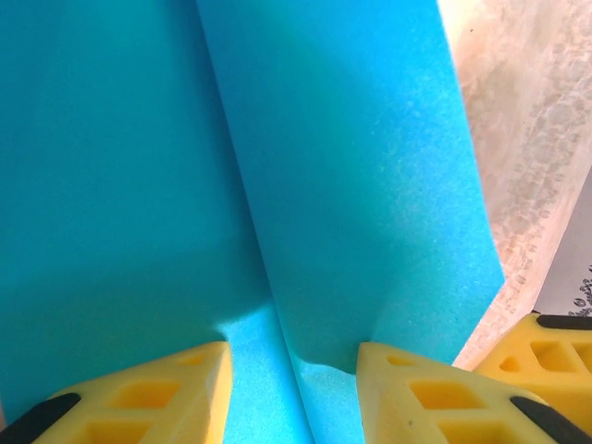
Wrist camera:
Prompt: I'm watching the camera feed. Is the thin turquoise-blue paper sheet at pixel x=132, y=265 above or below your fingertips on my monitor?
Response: Above

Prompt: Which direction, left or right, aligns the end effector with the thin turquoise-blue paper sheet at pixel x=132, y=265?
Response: Left

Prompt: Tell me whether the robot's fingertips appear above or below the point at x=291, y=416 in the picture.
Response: Above

